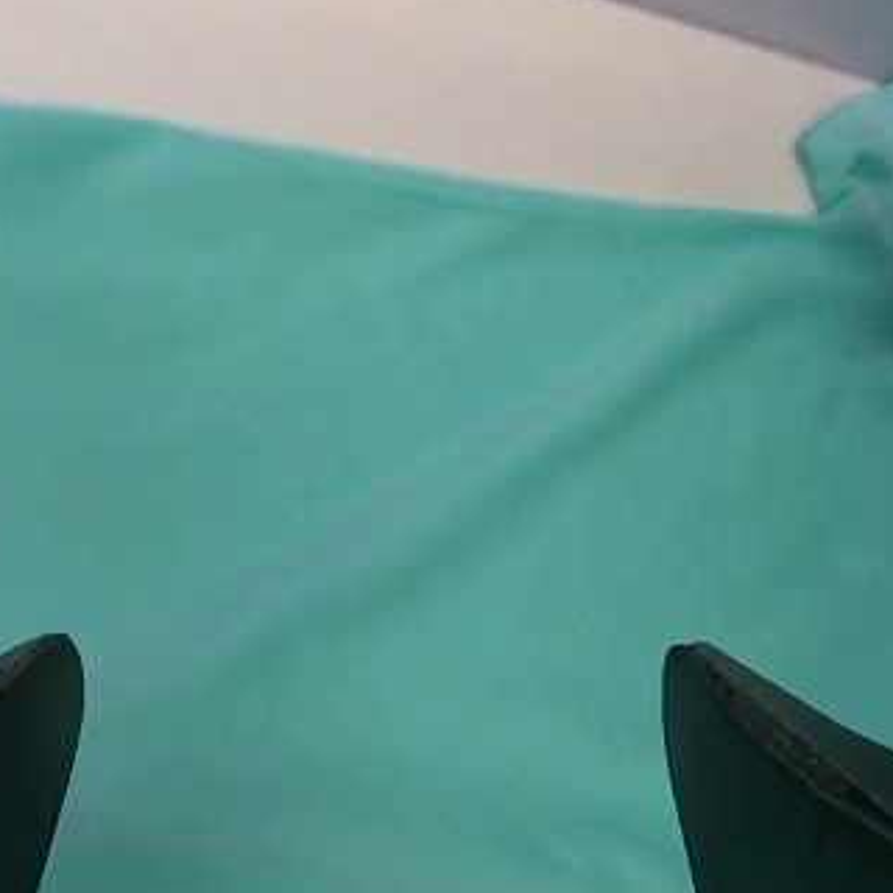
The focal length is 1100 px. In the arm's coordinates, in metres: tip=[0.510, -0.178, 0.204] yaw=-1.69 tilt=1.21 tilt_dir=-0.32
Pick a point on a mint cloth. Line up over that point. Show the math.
Mint cloth: at (375, 464)
Where the gripper would land: (98, 747)
Gap right in the picture ~ 0.080 m
Gap up in the picture ~ 0.094 m
Picture right, in the arm's axes = (cos(yaw), sin(yaw)) = (cos(-1.69), sin(-1.69)) = (-0.119, -0.993)
Picture up, in the arm's axes = (-sin(yaw), cos(yaw)) = (0.993, -0.119)
Move = gap right * picture right + gap up * picture up = 0.080 * (-0.119, -0.993) + 0.094 * (0.993, -0.119) = (0.084, -0.091) m
Target = tip + move = (0.510, -0.178) + (0.084, -0.091) = (0.594, -0.269) m
Length of the move = sqrt(0.084**2 + (-0.091)**2) = 0.124 m
Already lined up (within 0.02 m)? 0.124 >= 0.02, so no
